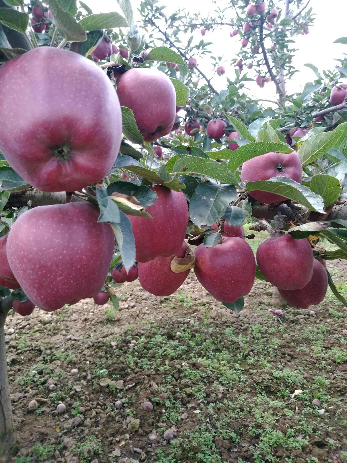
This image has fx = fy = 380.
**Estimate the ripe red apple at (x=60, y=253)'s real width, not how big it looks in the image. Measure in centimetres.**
8.2 cm

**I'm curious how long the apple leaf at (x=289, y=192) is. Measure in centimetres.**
7.7 cm

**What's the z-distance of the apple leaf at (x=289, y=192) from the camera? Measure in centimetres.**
37.4 cm

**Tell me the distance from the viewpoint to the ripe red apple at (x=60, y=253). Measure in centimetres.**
29.3 cm

